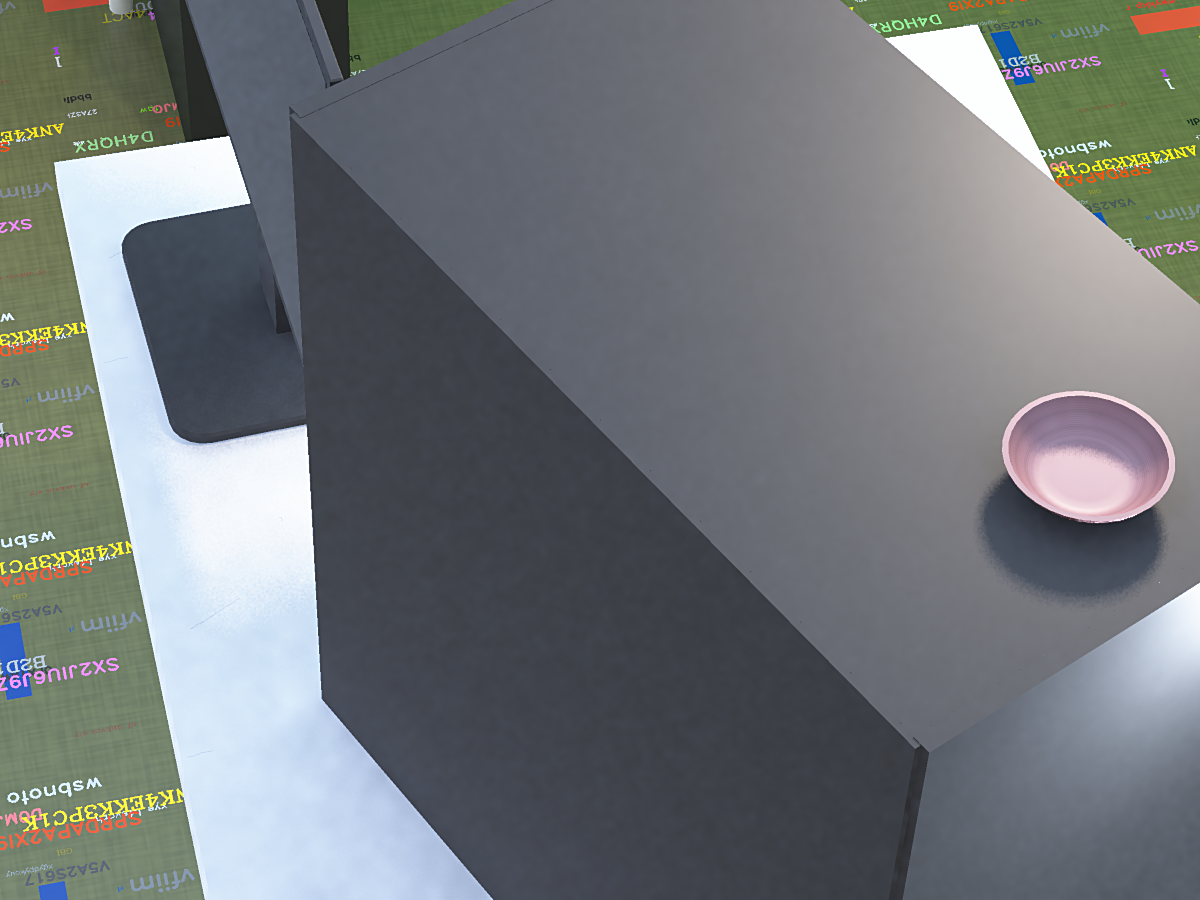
- is the bowl at (1088, 456) more distant from the lens than the monitor at (222, 252)
Yes or no?
= No
- Which is the far one, the point at (2, 570) or the point at (244, 297)?
= point at (2, 570)
- Which of the two, the point at (149, 246) or the point at (927, 168), is further from the camera?
= point at (149, 246)
- In the actual world, the monitor at (222, 252) is how far from the bowl at (1088, 456)? Measure in meters. A rough figure will do.
= 1.0
- Let me know the depth of the point at (362, 694). Measure in meters. A rough figure will do.
= 2.0
- how far away is the point at (177, 290) from the point at (362, 694)
Measure in meters. A rough figure will do.
= 0.4
